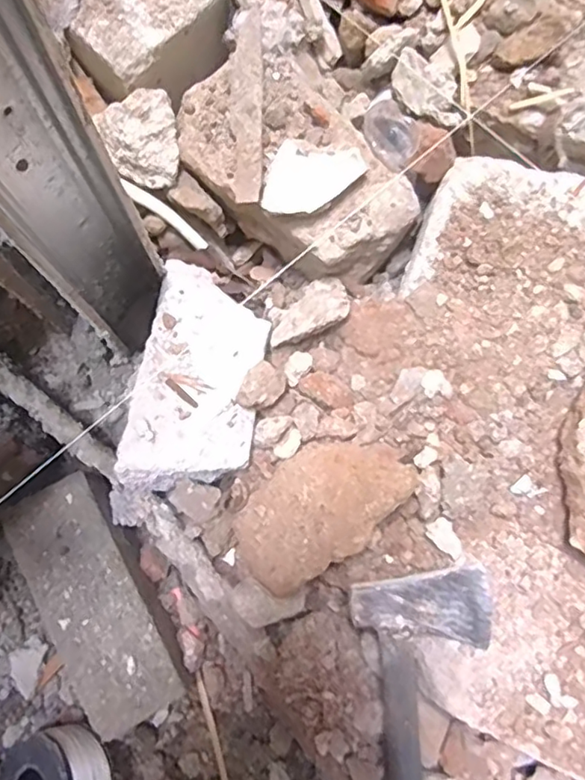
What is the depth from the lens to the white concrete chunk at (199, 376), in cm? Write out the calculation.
Edges: (195, 265), (129, 525)
Physical size across the view ≈ 20.8 cm
Size in the image = √((195 − 129)² + (525 − 265)²) = 268 px
Focal length ≈ 580 px
Depth = focal length × physical size ÷ size in the image = 580 × 20.8 ÷ 268 = 45.0 cm
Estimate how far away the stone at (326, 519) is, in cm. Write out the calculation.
Edges: (388, 446), (255, 580)
Physical size across the view ≈ 13.9 cm
Size in the image = √((388 − 255)² + (580 − 446)²) = 189 px
Depth = focal length × physical size ÷ size in the image = 580 × 13.9 ÷ 189 = 42.7 cm
